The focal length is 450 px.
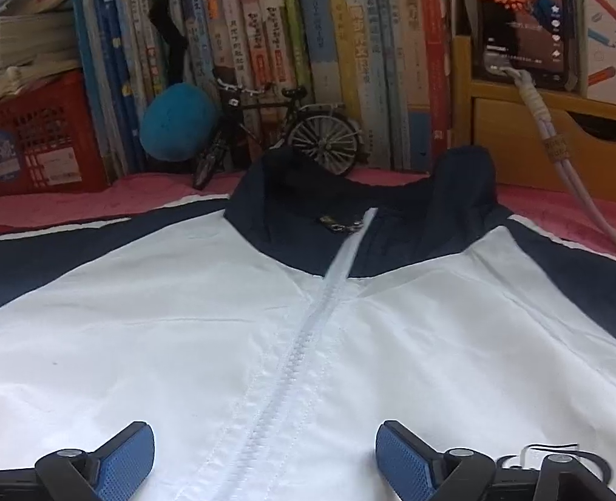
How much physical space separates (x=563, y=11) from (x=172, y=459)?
1.369 feet

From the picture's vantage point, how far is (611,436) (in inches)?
5.23

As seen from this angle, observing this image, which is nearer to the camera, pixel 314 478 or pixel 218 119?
pixel 314 478

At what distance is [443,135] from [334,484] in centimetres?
30.7

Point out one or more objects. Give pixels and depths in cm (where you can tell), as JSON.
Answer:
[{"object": "cable", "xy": [584, 199]}, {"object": "white zipper", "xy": [300, 348], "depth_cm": 19.9}, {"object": "pink bed cover", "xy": [45, 206], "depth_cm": 45.3}, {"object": "model bicycle", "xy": [275, 130], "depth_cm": 42.4}, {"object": "blue plush ball", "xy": [181, 121], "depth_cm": 39.8}]

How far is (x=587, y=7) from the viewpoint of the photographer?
0.873 ft

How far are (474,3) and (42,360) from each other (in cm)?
40.4

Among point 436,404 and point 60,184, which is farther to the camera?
point 60,184

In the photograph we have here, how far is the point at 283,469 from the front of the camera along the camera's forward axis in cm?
14.1

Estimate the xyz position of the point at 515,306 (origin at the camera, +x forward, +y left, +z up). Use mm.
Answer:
(200, -99, -23)

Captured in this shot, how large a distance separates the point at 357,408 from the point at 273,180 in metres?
0.198

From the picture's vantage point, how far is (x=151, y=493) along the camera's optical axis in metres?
0.132

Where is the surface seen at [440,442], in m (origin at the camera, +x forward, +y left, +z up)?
(0.146, -0.048, -0.066)

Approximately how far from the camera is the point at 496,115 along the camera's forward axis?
1.082ft

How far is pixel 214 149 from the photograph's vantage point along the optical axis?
41.7 centimetres

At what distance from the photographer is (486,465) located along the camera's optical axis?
87mm

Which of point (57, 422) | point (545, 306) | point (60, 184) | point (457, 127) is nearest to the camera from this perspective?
point (57, 422)

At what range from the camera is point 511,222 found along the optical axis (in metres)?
0.248
